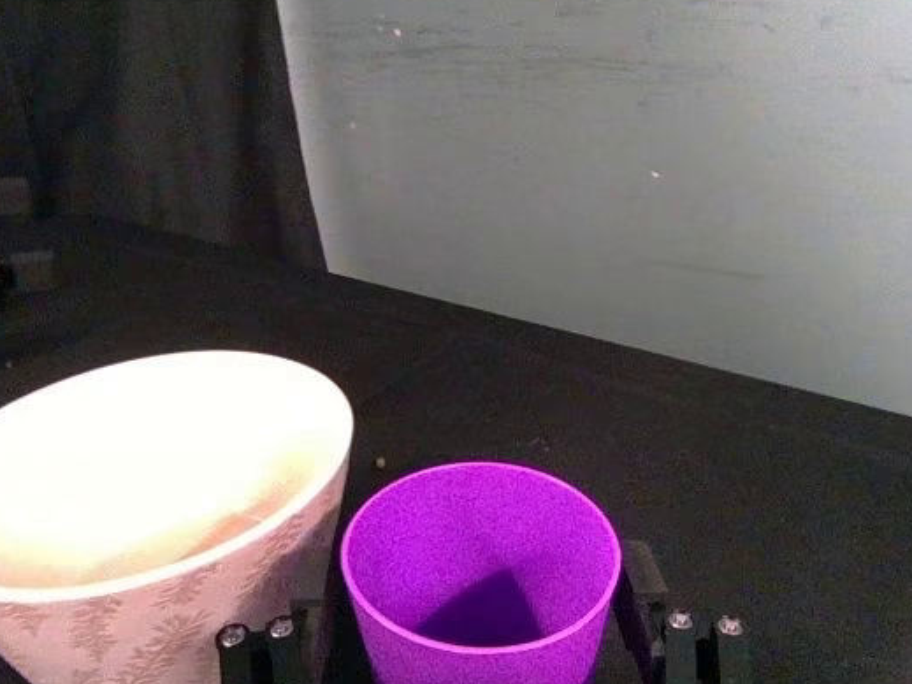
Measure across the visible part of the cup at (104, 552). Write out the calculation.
Real size ≈ 12.7 cm
Edge pixels: (5, 660), (283, 359)
Size in the image = √((283 − 5)² + (660 − 359)²) = 410 px
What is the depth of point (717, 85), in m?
0.620
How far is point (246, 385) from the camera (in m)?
0.274
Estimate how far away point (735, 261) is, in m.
0.667
